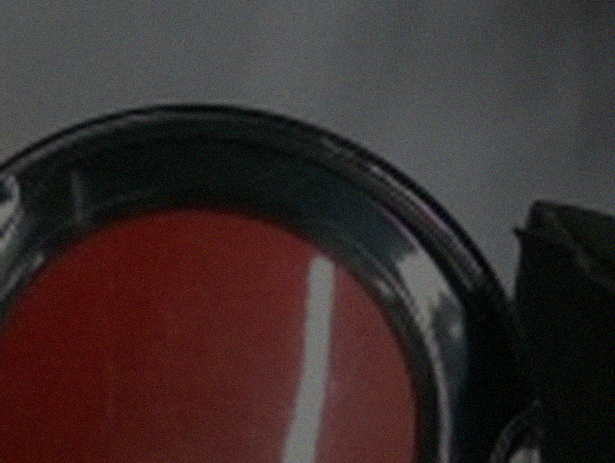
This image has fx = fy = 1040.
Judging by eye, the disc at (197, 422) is 85 millimeters from the camera.
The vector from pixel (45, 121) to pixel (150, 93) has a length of 44 millimeters.
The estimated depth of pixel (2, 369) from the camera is 84 millimeters.
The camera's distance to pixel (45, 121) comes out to 412 millimeters.
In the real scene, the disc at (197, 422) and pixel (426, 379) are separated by 20 millimeters, point to point.
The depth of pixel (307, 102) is 422 millimeters.
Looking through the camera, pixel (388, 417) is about 89 millimeters away.
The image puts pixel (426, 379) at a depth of 91 millimeters.
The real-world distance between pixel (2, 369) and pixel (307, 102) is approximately 344 millimeters.
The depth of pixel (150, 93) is 420 millimeters.
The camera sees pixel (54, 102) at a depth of 416 millimeters.
